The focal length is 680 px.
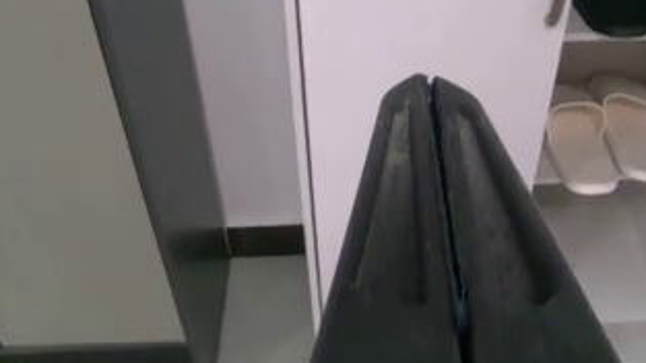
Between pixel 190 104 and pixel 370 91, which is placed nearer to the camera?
pixel 370 91

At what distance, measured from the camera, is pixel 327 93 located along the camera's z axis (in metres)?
0.66

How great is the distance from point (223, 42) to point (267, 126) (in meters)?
0.16

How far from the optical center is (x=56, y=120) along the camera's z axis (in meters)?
0.68

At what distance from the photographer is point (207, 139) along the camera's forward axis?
1037 millimetres

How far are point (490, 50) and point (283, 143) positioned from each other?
1.631ft

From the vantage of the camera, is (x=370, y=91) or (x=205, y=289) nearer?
(x=370, y=91)

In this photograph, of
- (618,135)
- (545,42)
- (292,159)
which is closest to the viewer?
(545,42)

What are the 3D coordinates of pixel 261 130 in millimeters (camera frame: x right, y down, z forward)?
(-95, -79, 1053)

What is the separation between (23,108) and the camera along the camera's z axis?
2.197 ft

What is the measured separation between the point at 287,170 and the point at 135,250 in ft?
1.14

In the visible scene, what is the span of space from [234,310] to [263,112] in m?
0.34

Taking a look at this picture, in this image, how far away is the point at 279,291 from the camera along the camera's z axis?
1.16 meters

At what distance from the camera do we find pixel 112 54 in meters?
0.63

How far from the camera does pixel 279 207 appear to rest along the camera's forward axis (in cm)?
117.0

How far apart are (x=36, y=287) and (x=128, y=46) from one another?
360 mm

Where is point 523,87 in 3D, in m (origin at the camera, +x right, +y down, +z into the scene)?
(0.198, -0.093, 0.659)

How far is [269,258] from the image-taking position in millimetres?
1213

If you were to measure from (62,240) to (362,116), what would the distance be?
1.235 feet

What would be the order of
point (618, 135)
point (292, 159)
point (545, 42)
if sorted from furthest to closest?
point (292, 159) → point (618, 135) → point (545, 42)

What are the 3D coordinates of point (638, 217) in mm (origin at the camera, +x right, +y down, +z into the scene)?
(483, 56, 1017)

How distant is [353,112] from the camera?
67.8 cm

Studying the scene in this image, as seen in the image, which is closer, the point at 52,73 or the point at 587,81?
the point at 52,73
